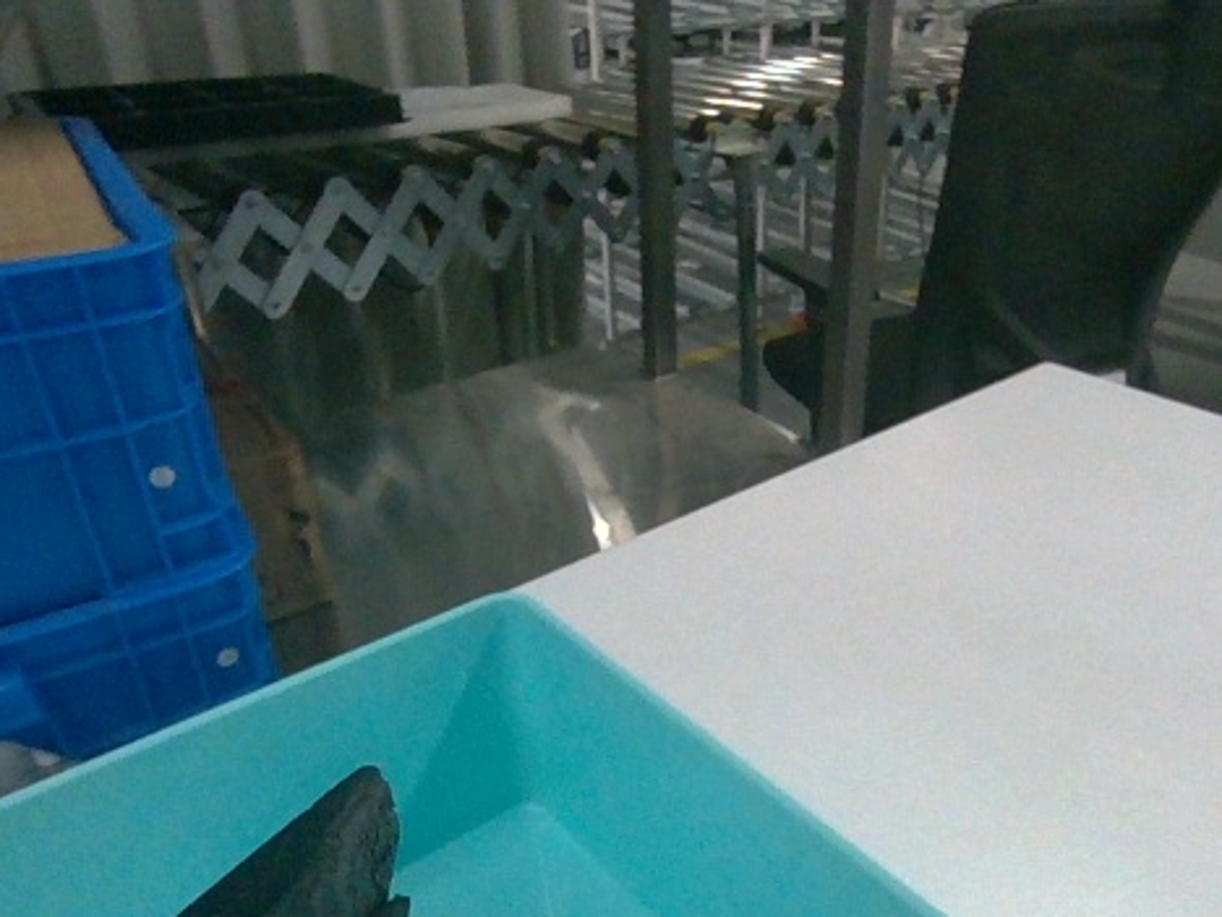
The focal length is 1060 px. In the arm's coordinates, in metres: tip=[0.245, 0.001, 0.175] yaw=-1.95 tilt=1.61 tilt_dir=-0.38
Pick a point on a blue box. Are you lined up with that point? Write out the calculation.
Blue box: at (748, 860)
Spot straight below the gripper: below the image
Offset right in the image ≈ -0.008 m
Offset up in the image ≈ 0.165 m
Image right, in the arm's axes = (cos(yaw), sin(yaw)) = (cos(-1.95), sin(-1.95)) = (-0.370, -0.929)
Image up, in the arm's axes = (-sin(yaw), cos(yaw)) = (0.929, -0.370)
Move = offset right × image right + offset up × image up = -0.008 × (-0.370, -0.929) + 0.165 × (0.929, -0.370) = (0.156, -0.054) m
New position = tip + move = (0.245, 0.001) + (0.156, -0.054) = (0.401, -0.053) m
Length of the move = √(0.156² + (-0.054)²) = 0.165 m
Lined up (within 0.02 m)? 0.165 ≥ 0.02, so no
